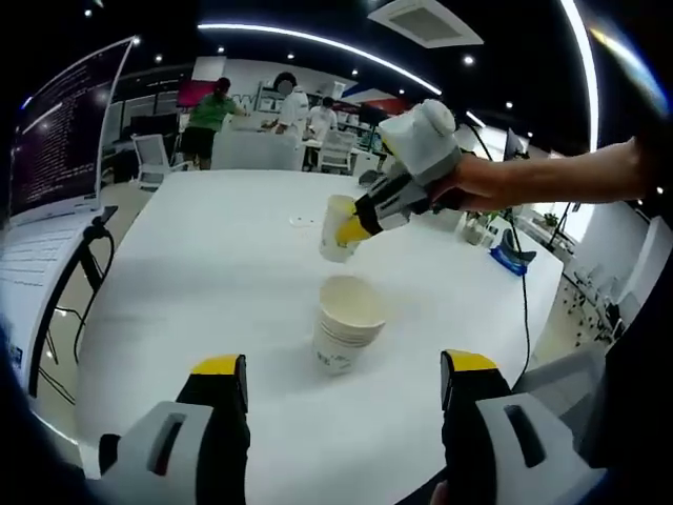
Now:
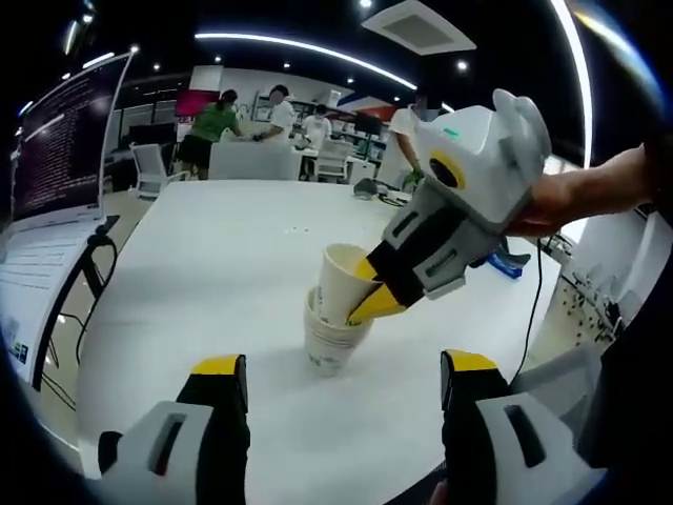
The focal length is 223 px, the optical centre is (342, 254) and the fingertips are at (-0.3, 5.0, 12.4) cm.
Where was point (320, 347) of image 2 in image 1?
[330, 346]
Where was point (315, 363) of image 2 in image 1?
[324, 362]
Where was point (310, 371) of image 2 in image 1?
[318, 370]
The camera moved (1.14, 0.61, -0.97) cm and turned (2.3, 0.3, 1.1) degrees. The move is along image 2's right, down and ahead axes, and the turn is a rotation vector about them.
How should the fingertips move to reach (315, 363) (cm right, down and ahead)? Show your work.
Match in image 1: (324, 362)
Lens distortion: too large to triangulate
Estimated depth ≈ 25.2 cm
Right of the camera ≈ -3.3 cm
Down from the camera ≈ 13.5 cm
Offset = (right, down, depth) − fingertips = (-3.3, 13.5, 25.2) − (-0.3, 5.0, 12.4) = (-3.0, 8.5, 12.8) cm
Would the fingertips close on that exact spot? no
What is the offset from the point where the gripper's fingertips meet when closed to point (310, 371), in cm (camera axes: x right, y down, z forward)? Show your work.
Match in image 1: (318, 370)
Lens distortion: too large to triangulate
Estimated depth ≈ 26.9 cm
Right of the camera ≈ -4.2 cm
Down from the camera ≈ 15.8 cm
Offset = (right, down, depth) − fingertips = (-4.2, 15.8, 26.9) − (-0.3, 5.0, 12.4) = (-3.9, 10.8, 14.5) cm
Would the fingertips close on that exact spot? no
